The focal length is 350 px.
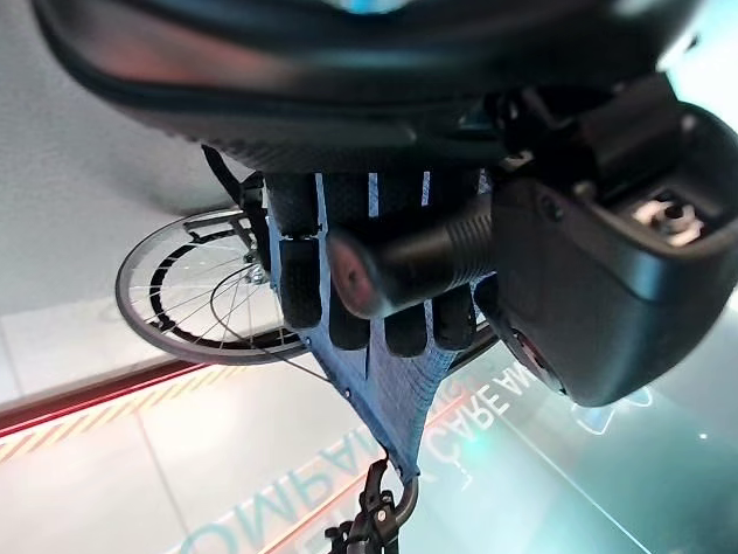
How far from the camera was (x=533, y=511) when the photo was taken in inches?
41.48

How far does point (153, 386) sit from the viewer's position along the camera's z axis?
1.037 metres

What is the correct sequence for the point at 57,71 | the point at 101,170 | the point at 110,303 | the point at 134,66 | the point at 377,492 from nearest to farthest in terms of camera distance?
the point at 134,66
the point at 377,492
the point at 57,71
the point at 101,170
the point at 110,303

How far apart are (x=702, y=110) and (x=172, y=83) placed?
0.079 metres

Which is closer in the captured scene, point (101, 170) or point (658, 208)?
point (658, 208)

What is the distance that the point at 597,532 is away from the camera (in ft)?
3.392

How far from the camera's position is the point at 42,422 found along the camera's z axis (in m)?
0.875

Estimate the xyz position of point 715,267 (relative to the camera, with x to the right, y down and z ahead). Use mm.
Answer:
(47, -1, 45)

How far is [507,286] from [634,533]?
4.941 feet

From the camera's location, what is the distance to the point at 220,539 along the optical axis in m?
0.836

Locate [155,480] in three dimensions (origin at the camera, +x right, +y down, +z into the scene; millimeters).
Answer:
(-544, 522, 905)

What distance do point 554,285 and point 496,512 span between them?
1247 mm

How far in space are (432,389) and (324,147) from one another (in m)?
0.246

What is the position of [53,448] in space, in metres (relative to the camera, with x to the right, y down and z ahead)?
(-0.802, 0.435, 0.905)

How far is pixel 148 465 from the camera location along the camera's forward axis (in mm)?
929

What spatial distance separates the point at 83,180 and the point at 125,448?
70.5 cm

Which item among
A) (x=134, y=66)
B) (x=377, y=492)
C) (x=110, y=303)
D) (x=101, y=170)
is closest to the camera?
(x=134, y=66)

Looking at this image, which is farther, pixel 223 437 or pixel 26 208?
pixel 223 437

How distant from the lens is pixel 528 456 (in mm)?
1224

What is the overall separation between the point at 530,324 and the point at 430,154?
43 millimetres

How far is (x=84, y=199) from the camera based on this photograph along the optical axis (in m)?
0.675

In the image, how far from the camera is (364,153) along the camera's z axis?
7.1 cm

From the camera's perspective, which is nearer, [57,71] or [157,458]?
[57,71]
